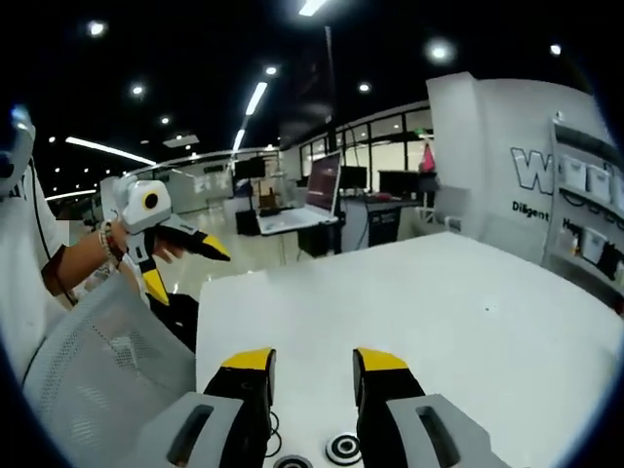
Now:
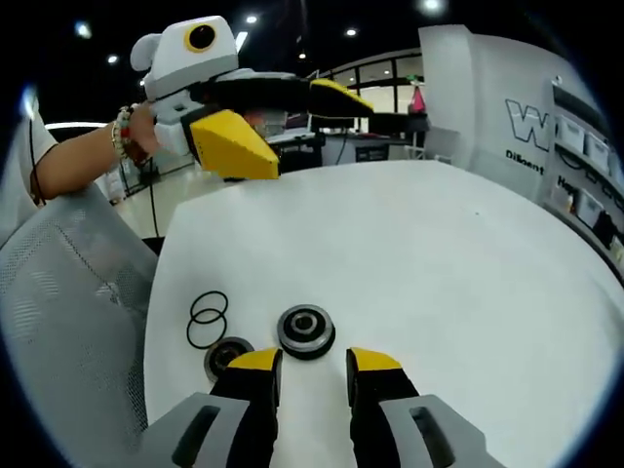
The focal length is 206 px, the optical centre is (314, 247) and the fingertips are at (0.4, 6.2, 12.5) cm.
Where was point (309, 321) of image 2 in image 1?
[350, 445]
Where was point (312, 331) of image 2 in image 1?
[352, 451]
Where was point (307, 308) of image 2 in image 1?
[348, 435]
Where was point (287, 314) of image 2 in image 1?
[333, 439]
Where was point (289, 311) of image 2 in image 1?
[334, 437]
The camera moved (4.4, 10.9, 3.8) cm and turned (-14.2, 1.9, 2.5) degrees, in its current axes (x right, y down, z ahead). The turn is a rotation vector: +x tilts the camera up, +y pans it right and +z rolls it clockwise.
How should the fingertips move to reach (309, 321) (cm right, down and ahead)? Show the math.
Same point in image 1: (350, 445)
Lens distortion: too large to triangulate
Estimated depth ≈ 14.8 cm
Right of the camera ≈ -0.4 cm
Down from the camera ≈ 5.5 cm
Offset = (right, down, depth) - fingertips = (-0.4, 5.5, 14.8) - (0.4, 6.2, 12.5) = (-0.8, -0.7, 2.3) cm
Between the fingers? no
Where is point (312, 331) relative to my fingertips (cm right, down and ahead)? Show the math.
Same point in image 1: (352, 451)
Lens distortion: too large to triangulate
Estimated depth ≈ 13.9 cm
Right of the camera ≈ -0.1 cm
Down from the camera ≈ 5.9 cm
Offset = (right, down, depth) - fingertips = (-0.1, 5.9, 13.9) - (0.4, 6.2, 12.5) = (-0.5, -0.3, 1.4) cm
Between the fingers? maybe
